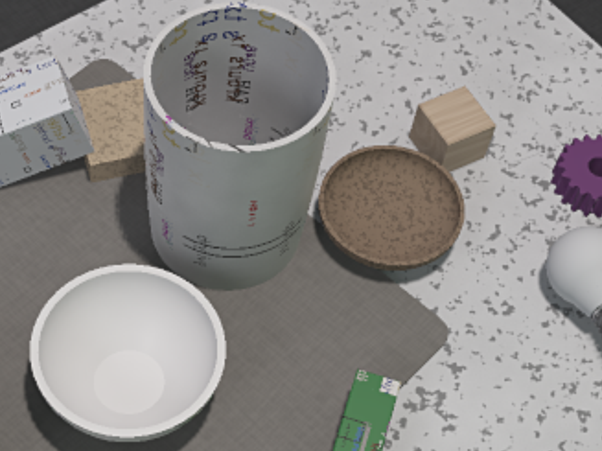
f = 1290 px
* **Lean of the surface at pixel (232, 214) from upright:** 1 deg
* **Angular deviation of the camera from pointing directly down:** 34 deg
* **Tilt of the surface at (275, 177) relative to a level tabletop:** 90 deg
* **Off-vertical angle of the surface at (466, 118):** 90 deg
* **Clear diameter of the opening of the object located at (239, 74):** 9 cm
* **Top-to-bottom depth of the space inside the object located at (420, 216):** 2 cm
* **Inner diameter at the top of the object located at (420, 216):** 8 cm
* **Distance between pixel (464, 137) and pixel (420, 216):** 5 cm
